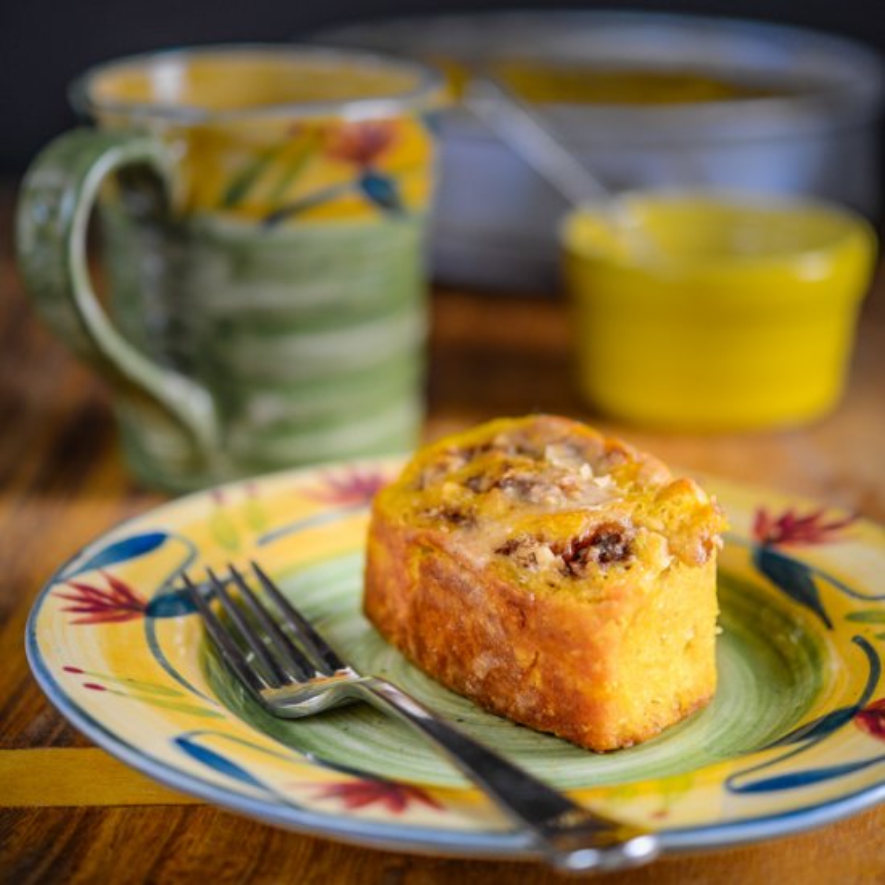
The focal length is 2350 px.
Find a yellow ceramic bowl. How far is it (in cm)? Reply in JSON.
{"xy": [715, 309], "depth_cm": 74.5}
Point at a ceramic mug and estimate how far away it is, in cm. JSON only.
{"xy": [242, 253], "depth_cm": 67.8}
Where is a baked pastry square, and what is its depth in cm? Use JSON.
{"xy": [551, 580], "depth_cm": 51.9}
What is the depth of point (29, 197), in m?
0.655
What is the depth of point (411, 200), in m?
0.700
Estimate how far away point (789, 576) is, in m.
0.591
